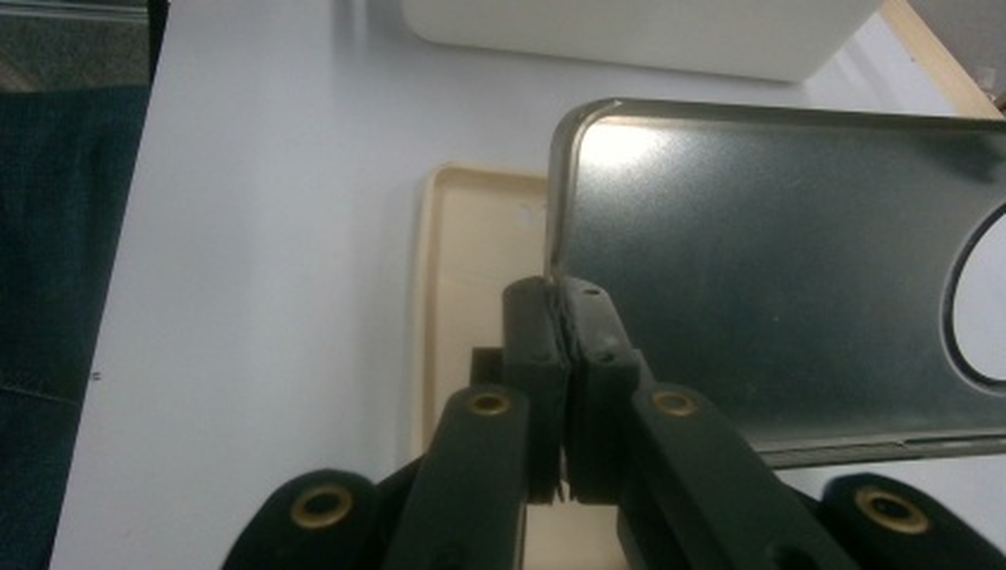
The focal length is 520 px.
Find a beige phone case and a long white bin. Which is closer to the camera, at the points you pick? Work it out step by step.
Beige phone case: at (475, 274), depth ≈ 21.7 cm
Long white bin: at (629, 29), depth ≈ 27.8 cm
Depths: 21.7 < 27.8
Closer to the camera: beige phone case
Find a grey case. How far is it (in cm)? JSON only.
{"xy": [769, 274], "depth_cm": 13.6}
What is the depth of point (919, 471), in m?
0.21
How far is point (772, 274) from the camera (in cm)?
13.6
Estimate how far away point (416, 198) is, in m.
0.23
